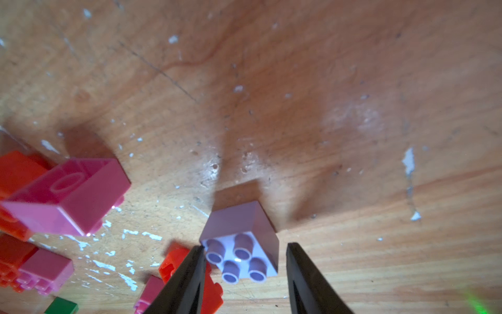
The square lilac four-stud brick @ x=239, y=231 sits 2.0 cm from the gripper's fingertips.
